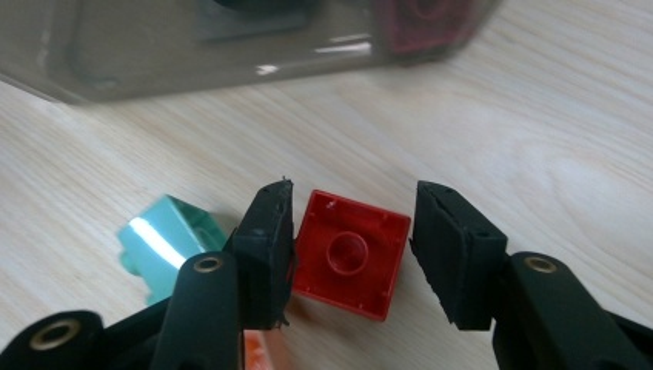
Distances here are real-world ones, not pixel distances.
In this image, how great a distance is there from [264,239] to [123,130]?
0.357 feet

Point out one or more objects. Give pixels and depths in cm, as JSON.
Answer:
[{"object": "mint-green brick", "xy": [160, 242], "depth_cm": 9.6}, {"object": "table", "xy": [539, 139], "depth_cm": 13.0}, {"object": "red brick", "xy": [351, 259], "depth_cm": 9.4}]

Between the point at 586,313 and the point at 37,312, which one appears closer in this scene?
the point at 586,313

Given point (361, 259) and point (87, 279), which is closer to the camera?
point (361, 259)

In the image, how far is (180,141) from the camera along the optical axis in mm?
139

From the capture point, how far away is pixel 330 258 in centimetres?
9.2

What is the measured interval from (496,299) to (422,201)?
0.031 m

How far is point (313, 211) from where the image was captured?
0.096 meters

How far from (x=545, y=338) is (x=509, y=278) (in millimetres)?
17

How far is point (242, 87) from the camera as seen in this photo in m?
0.144

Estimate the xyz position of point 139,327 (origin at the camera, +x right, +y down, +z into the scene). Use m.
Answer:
(-0.034, 0.026, 0.061)

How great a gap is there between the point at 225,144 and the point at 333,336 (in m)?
0.085

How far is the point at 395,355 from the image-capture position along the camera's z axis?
0.114 metres

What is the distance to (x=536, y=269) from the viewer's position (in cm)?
6.5

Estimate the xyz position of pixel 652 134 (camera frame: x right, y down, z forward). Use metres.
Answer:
(0.125, -0.019, 0.127)

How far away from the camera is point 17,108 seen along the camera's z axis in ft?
0.487

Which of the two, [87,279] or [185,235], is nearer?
[185,235]

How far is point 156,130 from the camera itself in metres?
0.141
